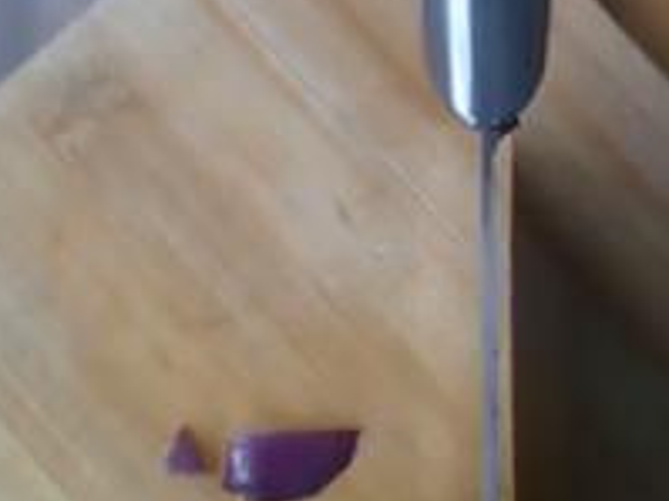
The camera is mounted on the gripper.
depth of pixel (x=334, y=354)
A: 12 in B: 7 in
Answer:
A
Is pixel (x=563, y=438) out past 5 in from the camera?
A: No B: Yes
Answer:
B
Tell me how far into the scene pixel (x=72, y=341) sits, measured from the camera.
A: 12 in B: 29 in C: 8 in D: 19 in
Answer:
A
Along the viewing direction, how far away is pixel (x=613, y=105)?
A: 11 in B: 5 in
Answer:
A
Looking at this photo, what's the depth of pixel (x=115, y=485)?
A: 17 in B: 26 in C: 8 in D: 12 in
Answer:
D
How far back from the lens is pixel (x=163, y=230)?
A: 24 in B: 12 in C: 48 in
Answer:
B
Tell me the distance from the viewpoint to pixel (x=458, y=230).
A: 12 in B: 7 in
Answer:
A
